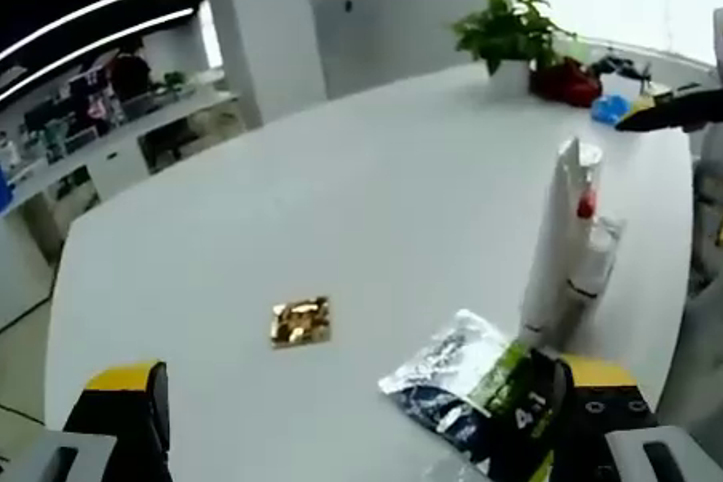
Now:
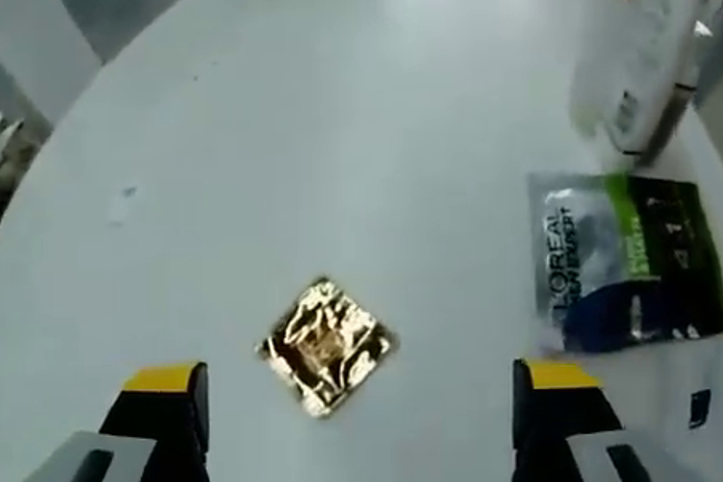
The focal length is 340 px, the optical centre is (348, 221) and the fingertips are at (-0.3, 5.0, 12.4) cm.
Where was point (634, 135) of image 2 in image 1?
[527, 311]
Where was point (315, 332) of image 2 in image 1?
[304, 313]
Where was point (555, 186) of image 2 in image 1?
[473, 323]
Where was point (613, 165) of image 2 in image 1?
[521, 333]
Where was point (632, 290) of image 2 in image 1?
[458, 404]
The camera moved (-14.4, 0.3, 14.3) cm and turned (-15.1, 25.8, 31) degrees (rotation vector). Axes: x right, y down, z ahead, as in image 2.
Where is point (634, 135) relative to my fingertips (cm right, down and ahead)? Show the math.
Same point in image 1: (527, 311)
Lens distortion: too large to triangulate
Depth by eye ≈ 14.6 cm
Right of the camera ≈ 17.2 cm
Down from the camera ≈ -5.2 cm
From the fingertips = (right, down, depth) - fingertips = (17.2, -5.2, 14.6) - (-0.3, 5.0, 12.4) = (17.5, -10.2, 2.2) cm
If I closed now, would that point be between the fingertips? no
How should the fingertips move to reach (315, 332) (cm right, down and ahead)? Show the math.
Same point in image 1: (304, 313)
Lens distortion: small
With the camera's turn undone = (304, 313) rotated by (15.1, -25.8, -31) degrees = (179, 284)
Parallax in x = 179 - 315 = -136 px
Pixels from centre = 179 - 348 = -169 px
Depth = (focal length · move right - pixels from centre · move ahead) / parallax = (340 · (-14.4) - (-169) · 14.3) / (-136) = (-4896 - (-2416.7)) / (-136) = -2479.3 / (-136) = 18.2 cm
Right of the camera ≈ -1.9 cm
Down from the camera ≈ 6.2 cm
From the fingertips = (right, down, depth) - fingertips = (-1.9, 6.2, 18.2) - (-0.3, 5.0, 12.4) = (-1.6, 1.2, 5.8) cm
If I closed now, would that point be between the fingertips? no
